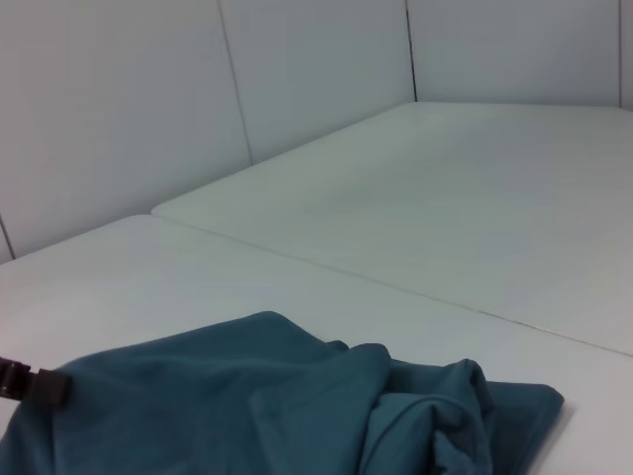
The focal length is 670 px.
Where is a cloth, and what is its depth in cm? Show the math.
Position in the image: (245, 396)
Edges: (72, 394), (558, 394)
Apparent size = 558 - 72 = 486 px
Physical size: about 30.6 cm
Depth = focal length * physical size / apparent size = 670 * 30.6 / 486 = 42.2 cm
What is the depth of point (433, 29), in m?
1.153
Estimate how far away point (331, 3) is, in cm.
108.5
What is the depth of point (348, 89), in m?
1.152
